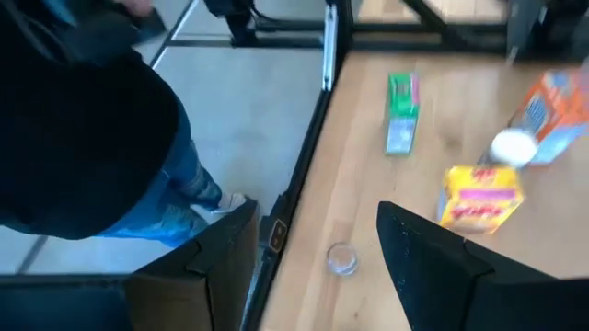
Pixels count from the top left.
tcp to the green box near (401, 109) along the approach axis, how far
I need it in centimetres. 30.8 centimetres
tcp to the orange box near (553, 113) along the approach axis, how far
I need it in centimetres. 25.7 centimetres
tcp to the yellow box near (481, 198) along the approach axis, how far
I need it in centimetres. 19.6 centimetres
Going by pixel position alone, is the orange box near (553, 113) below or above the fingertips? Above
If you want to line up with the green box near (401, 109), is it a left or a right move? Right
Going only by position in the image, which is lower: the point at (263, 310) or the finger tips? The point at (263, 310)
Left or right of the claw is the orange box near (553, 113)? Right
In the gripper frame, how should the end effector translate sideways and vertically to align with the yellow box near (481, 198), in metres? Right by 0.196 metres / down by 0.094 metres
